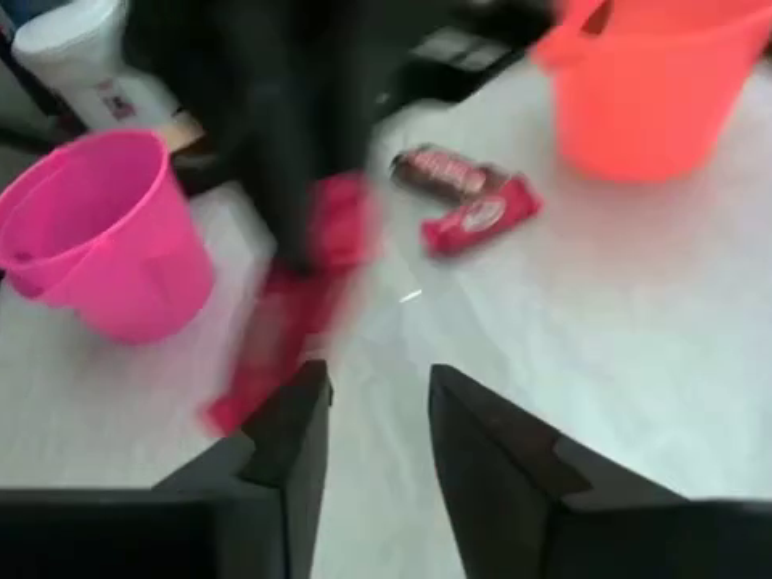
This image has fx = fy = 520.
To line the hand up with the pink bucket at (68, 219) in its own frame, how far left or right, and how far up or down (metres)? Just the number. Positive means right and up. -0.228, -0.039
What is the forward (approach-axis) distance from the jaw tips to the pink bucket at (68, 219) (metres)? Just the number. 0.323
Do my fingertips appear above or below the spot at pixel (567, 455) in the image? above
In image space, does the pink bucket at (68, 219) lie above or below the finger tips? above
